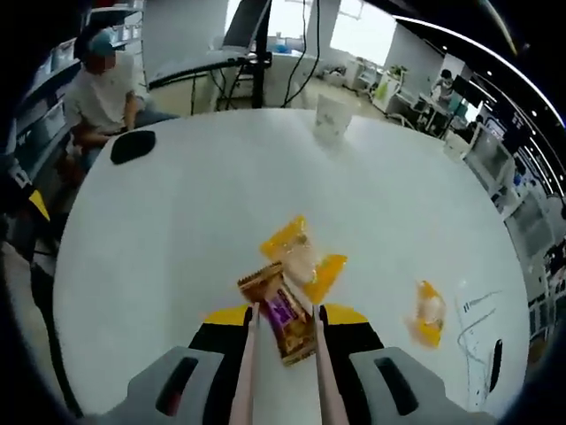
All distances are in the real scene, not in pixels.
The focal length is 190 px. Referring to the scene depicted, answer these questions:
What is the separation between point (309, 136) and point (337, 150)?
0.190 ft

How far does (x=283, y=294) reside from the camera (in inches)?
5.58

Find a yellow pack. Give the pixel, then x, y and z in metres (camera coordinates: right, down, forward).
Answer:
(298, 257), at (0.011, 0.034, 0.163)

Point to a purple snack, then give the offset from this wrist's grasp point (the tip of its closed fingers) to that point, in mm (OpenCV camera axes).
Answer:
[279,310], offset (-17, 15, 4)

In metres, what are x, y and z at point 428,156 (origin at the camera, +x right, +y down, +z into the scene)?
(0.395, -0.174, 0.388)

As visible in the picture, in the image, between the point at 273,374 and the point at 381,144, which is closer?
the point at 273,374

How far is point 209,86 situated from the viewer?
1.452 m

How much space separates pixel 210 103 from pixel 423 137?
176.3cm

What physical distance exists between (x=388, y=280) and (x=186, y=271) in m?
0.211

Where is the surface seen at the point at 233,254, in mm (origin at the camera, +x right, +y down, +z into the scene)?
(-51, 34, 173)

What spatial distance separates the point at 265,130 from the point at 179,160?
15.6cm

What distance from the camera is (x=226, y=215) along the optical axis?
0.197 m

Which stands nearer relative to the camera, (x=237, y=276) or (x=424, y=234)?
(x=237, y=276)

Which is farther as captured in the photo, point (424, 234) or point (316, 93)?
point (316, 93)

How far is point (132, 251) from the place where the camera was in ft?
0.502

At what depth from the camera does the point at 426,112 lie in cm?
227.2

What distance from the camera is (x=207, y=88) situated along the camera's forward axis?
148.6 centimetres

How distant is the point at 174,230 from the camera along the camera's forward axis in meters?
0.177

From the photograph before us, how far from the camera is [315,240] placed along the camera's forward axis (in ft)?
0.638
